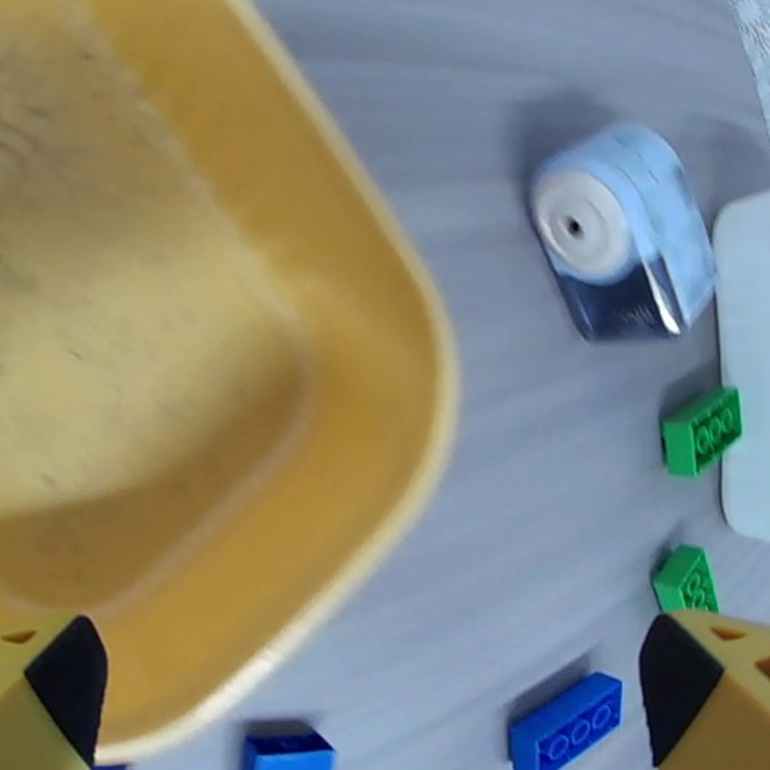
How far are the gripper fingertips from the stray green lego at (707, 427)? 29.7 cm
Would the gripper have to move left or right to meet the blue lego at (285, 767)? left
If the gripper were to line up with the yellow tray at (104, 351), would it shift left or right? left
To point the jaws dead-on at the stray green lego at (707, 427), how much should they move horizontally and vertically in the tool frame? 19.7 cm to the right, 9.3 cm down
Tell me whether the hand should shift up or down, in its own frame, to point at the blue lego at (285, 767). down
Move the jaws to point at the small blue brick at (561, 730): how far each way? 10.1 cm to the right, 19.8 cm down
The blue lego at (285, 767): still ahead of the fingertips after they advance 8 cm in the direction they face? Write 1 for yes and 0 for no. 0
